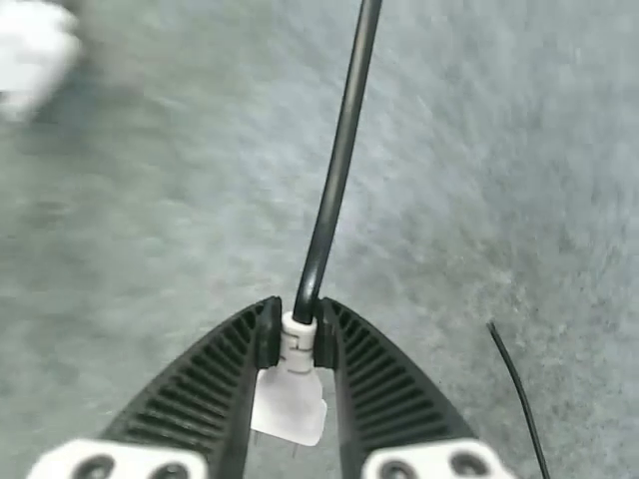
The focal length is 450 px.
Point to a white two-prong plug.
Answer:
(290, 403)

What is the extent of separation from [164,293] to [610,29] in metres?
0.29

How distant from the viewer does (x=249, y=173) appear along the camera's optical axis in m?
0.24

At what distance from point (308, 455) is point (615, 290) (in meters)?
0.21

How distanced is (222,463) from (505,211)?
0.743ft

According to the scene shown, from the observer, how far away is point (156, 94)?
0.751ft

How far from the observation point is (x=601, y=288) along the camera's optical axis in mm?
272

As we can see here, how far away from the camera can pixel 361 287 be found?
0.25 meters

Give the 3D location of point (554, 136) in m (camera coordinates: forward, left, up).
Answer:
(0.262, -0.131, 0.060)

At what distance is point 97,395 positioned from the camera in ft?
0.77

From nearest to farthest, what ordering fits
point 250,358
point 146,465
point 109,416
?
point 146,465, point 250,358, point 109,416

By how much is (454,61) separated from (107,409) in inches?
10.38

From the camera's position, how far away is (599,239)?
27.0cm

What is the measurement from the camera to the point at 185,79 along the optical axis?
23.1 cm

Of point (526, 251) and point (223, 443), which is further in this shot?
point (526, 251)

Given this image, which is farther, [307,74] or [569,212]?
[569,212]

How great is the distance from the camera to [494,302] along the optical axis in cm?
26.3

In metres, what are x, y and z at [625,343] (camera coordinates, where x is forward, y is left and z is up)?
(0.277, -0.182, -0.064)
